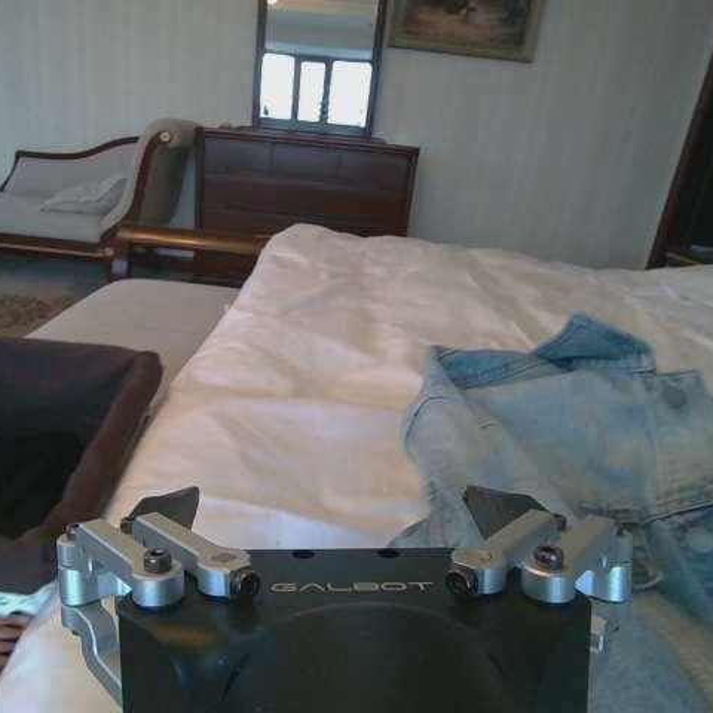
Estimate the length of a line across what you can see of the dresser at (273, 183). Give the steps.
True size ≈ 114.7 cm
Edge pixels: (197, 176), (412, 196)
Apparent size = √((412 - 197)² + (196 - 176)²) = 216 px
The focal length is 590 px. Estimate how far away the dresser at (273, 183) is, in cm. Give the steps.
Distance from the camera = focal length × true size / apparent size = 590 × 114.7 / 216 = 313.3 cm
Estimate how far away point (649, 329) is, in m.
1.055
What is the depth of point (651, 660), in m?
0.273
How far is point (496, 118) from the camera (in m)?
3.428
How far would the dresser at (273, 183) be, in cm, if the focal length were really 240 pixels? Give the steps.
Distance from the camera = focal length × true size / apparent size = 240 × 114.7 / 216 = 127.4 cm
